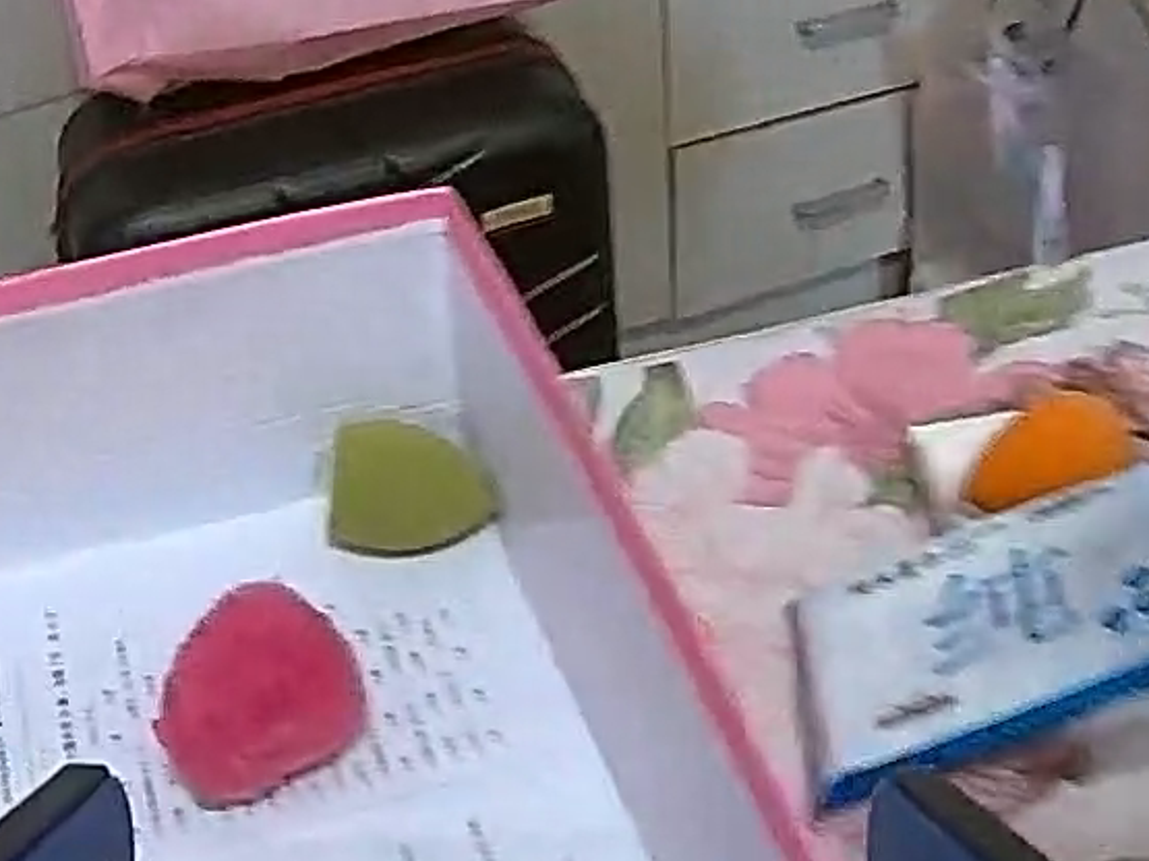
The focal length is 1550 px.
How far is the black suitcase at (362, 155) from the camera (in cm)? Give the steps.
True size ≈ 36.1 cm
Edge pixels: (88, 99), (609, 207)
Size in pixels = √((609 − 88)² + (207 − 99)²) = 532 px
Depth = focal length × true size ÷ size in pixels = 1550 × 36.1 ÷ 532 = 105.2 cm
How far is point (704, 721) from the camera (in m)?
0.317
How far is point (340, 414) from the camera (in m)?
0.485
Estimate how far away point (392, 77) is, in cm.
98.8
